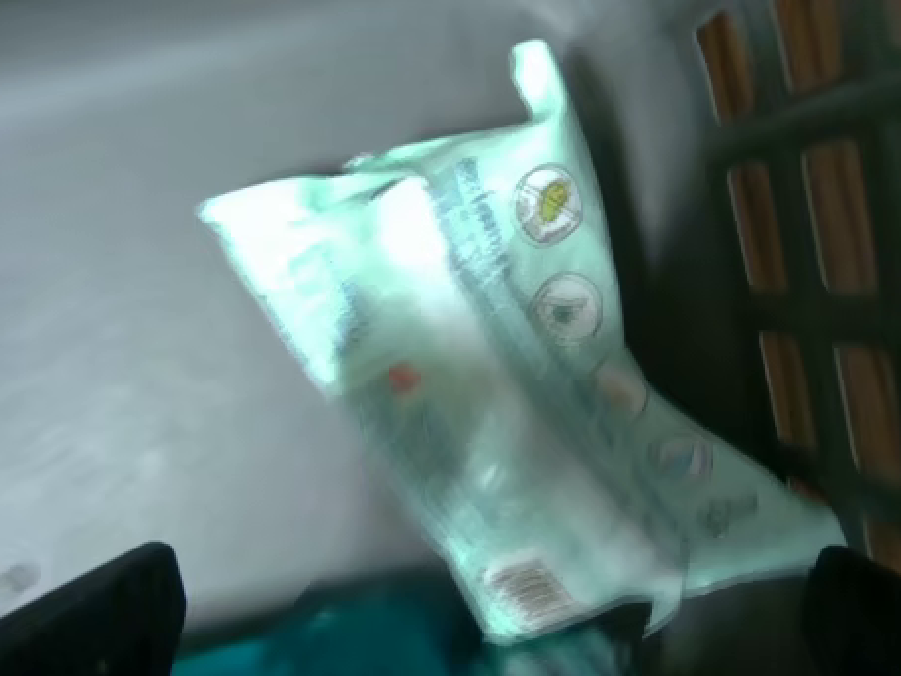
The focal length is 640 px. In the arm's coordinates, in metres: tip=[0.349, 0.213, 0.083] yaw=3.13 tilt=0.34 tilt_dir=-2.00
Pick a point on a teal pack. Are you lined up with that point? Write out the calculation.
Teal pack: at (425, 259)
Going straight down, the gripper lands at: (459, 503)
Offset right in the picture ≈ -0.007 m
Offset up in the picture ≈ 0.048 m
Picture right, in the arm's axes = (cos(yaw), sin(yaw)) = (cos(3.13), sin(3.13)) = (-1.000, 0.012)
Picture up, in the arm's axes = (-sin(yaw), cos(yaw)) = (-0.012, -1.000)
Move = offset right · picture right + offset up · picture up = -0.007 · (-1.000, 0.012) + 0.048 · (-0.012, -1.000) = (0.006, -0.048) m
Target = tip + move = (0.349, 0.213) + (0.006, -0.048) = (0.355, 0.165) m
Length of the move = √(0.006² + (-0.048)²) = 0.048 m
Lined up (within 0.02 m)? 0.048 ≥ 0.02, so no
